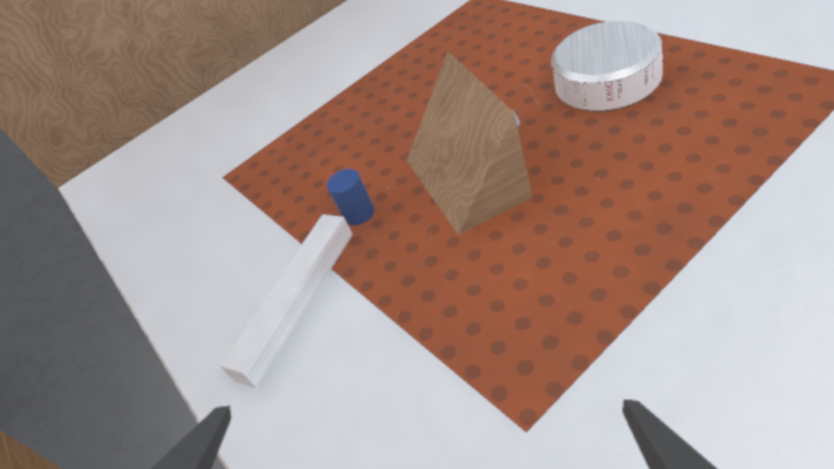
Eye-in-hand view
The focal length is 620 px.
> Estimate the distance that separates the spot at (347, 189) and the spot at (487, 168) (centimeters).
10.9 centimetres
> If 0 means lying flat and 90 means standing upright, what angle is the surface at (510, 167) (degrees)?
90 deg
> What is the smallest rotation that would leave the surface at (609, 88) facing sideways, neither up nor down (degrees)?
1 deg
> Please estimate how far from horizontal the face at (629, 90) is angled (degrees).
90 deg
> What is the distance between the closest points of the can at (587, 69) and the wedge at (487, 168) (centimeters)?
7.4 centimetres
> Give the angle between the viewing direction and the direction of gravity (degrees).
47 deg
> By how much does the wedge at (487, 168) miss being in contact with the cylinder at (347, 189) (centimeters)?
4.3 centimetres
